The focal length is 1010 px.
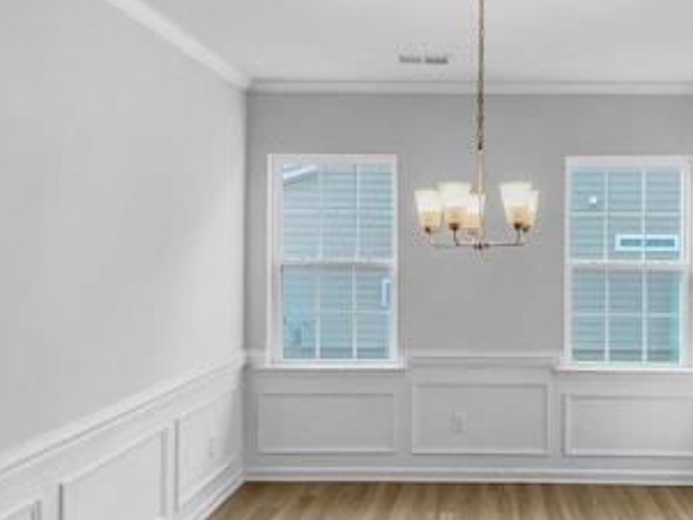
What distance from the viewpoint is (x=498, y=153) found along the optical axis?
674 cm

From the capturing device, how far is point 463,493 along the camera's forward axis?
21.1ft

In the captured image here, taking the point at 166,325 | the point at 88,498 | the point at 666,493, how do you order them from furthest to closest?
1. the point at 666,493
2. the point at 166,325
3. the point at 88,498

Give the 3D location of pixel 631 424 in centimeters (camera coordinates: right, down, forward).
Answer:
(191, 110, 655)

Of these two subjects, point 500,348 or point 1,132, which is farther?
point 500,348

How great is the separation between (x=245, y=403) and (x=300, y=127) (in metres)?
1.88

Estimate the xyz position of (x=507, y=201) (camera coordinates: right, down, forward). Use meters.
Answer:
(0.68, -0.25, 4.25)

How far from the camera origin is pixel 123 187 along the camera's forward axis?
4.70 metres

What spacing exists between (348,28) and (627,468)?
11.1 ft

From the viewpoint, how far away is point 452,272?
22.3 feet

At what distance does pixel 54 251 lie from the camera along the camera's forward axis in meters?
3.93

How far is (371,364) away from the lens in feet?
22.6

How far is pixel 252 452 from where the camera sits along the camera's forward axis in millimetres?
6932

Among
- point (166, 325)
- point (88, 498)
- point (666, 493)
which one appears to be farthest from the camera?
point (666, 493)

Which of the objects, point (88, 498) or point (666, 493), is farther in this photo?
point (666, 493)

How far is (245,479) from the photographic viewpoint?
6893 mm

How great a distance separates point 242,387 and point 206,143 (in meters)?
1.73

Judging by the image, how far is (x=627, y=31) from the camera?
16.7 feet

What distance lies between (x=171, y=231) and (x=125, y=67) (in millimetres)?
961

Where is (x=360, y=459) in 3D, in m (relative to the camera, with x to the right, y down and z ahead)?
(0.09, 1.36, 6.88)

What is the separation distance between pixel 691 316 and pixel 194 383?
3.25m

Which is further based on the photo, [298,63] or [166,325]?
[298,63]

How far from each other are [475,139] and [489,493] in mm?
2328
